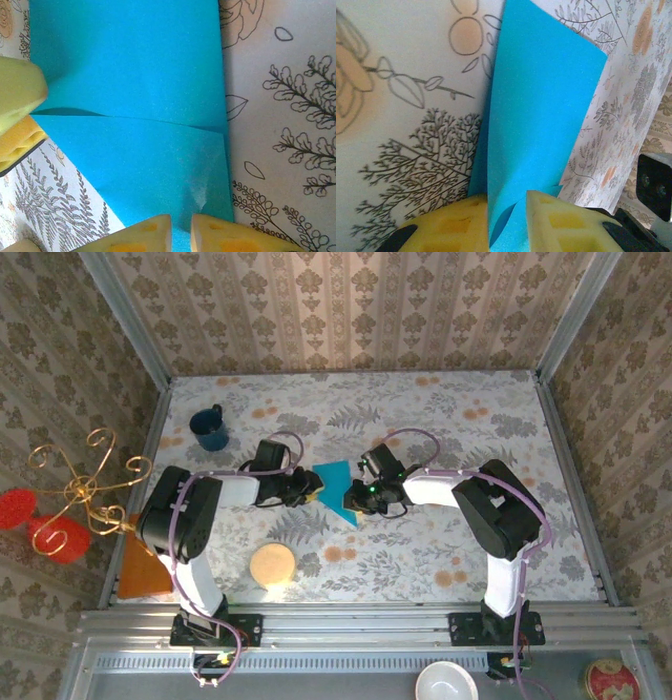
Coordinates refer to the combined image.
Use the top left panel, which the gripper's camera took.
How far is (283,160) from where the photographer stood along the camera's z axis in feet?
0.211

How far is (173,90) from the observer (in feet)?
0.263

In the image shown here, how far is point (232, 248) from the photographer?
0.227ft

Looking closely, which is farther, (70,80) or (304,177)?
(70,80)

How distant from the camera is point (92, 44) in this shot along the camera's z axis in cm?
9.8

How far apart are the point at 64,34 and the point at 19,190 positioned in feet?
0.563

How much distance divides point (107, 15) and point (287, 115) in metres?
0.068

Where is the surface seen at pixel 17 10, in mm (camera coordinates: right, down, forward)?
(-82, -63, 140)

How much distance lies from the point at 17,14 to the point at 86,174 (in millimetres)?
97

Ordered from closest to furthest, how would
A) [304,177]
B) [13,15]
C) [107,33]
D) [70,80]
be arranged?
[304,177] → [107,33] → [70,80] → [13,15]

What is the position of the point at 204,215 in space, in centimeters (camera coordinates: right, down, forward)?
(1.3, 3.1, 8.5)

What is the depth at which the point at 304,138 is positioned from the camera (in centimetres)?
6.0

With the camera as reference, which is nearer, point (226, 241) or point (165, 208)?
point (226, 241)

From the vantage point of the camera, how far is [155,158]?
0.093 m

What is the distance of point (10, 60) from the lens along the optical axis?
0.306 feet

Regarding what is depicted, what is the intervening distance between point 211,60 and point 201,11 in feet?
0.044

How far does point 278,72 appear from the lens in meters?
0.060

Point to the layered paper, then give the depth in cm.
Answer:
[128,60], 8.9 cm
